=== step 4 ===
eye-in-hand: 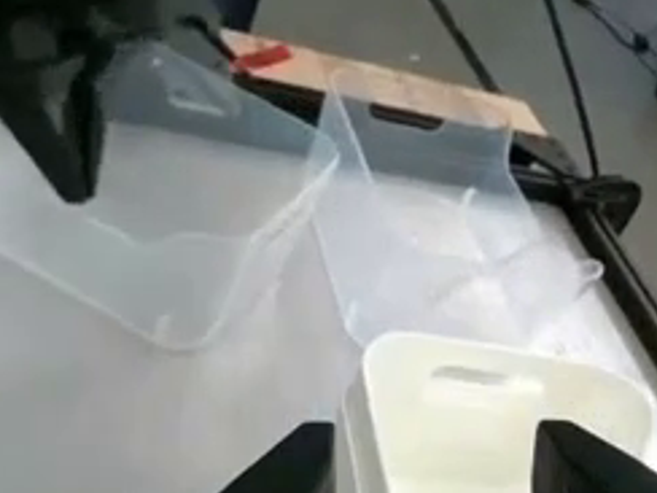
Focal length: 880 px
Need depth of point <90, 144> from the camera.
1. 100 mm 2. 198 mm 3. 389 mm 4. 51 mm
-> 3
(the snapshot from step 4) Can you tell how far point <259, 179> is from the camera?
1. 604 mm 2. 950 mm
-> 1
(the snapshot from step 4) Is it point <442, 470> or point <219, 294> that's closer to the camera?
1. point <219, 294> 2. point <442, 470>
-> 2
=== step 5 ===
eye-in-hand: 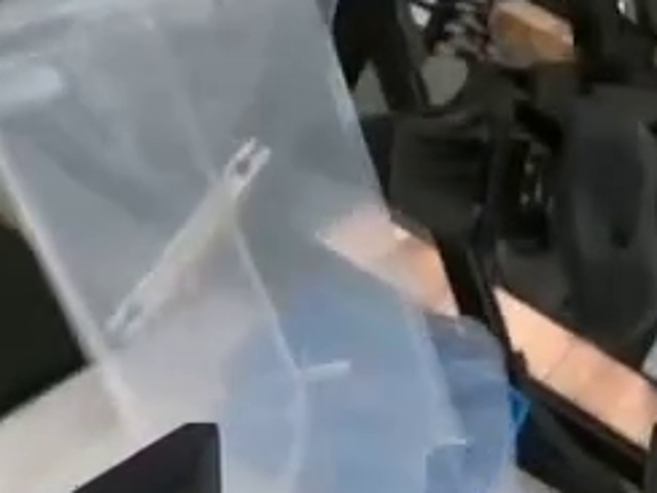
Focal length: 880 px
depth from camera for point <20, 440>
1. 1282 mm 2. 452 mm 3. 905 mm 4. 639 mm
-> 2
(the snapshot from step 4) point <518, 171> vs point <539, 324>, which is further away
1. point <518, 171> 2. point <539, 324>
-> 1
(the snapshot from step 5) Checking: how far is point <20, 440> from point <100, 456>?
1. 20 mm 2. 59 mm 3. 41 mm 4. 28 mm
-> 3
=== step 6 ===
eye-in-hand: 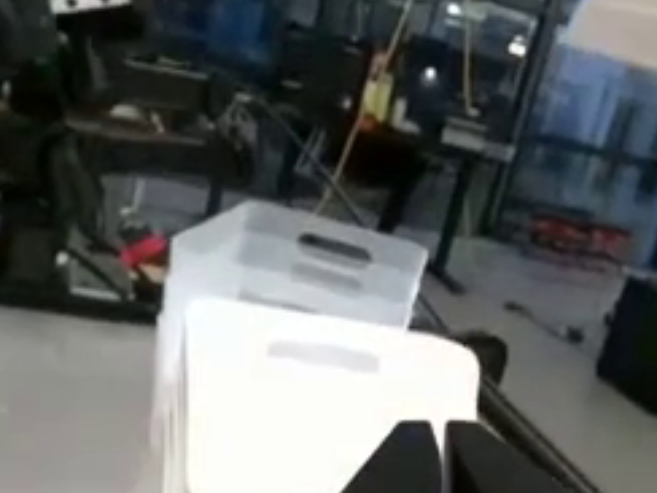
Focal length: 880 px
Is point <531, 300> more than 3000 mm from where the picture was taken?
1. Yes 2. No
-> 1
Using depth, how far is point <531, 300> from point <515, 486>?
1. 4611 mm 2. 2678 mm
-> 1
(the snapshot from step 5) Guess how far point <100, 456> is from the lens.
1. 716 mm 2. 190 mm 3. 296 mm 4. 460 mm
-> 4
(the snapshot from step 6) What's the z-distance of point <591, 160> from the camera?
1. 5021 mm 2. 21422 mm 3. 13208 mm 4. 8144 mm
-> 1
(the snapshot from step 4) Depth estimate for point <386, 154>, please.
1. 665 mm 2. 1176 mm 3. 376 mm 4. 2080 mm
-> 1
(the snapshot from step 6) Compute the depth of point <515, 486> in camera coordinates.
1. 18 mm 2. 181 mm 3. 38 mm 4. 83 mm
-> 4
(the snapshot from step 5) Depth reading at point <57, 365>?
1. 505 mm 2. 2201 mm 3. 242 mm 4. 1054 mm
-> 1
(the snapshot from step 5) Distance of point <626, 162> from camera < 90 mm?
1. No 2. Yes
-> 1
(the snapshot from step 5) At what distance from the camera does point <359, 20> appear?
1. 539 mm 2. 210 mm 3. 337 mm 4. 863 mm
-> 1
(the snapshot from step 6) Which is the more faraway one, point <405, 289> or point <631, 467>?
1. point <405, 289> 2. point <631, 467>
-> 2
